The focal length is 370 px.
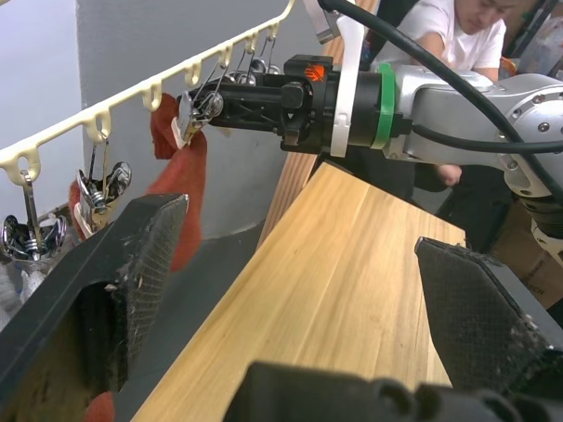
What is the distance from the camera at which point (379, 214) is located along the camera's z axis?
61.4cm

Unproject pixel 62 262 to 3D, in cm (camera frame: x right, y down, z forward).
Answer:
(-4.0, 0.9, 6.6)

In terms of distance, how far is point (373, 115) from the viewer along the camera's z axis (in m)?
0.232

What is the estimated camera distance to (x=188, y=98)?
225mm

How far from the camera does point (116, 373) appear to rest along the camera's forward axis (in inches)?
2.73

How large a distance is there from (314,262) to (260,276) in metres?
0.080

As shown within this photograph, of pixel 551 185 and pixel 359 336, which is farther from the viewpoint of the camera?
pixel 359 336

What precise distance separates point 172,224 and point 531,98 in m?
0.217

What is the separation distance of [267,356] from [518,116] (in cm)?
30.1

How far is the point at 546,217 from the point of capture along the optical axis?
0.838 feet

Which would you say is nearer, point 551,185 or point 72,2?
point 551,185

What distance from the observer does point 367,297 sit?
45.6cm

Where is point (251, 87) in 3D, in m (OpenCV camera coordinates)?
(-0.019, -0.078, 0.233)

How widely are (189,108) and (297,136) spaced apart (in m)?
0.069

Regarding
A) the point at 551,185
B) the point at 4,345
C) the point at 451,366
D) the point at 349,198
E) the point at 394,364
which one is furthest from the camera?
the point at 349,198

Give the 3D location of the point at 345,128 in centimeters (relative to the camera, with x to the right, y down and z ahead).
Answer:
(4.0, -5.2, 23.2)

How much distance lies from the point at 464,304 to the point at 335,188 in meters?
0.602

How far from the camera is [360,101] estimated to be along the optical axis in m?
0.231

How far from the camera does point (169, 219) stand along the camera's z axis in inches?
3.35

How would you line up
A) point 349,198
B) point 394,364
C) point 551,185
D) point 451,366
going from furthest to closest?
point 349,198 → point 394,364 → point 551,185 → point 451,366

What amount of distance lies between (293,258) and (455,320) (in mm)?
424

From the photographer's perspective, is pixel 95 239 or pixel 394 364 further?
pixel 394 364

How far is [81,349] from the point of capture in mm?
61
